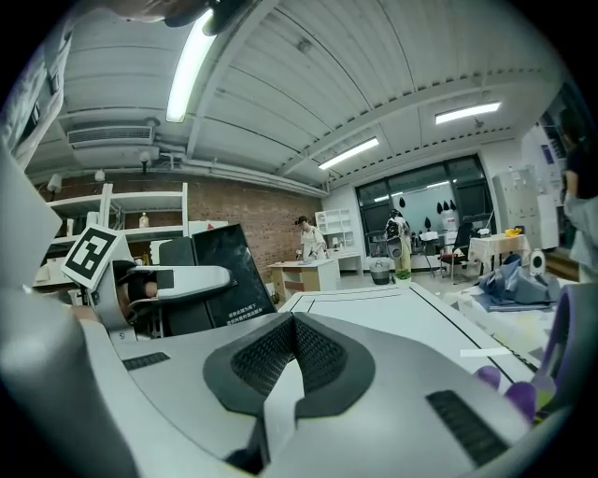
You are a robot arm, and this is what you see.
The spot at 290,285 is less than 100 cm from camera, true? no
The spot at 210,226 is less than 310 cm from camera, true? yes
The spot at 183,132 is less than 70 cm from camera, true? no
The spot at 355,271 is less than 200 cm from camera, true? no
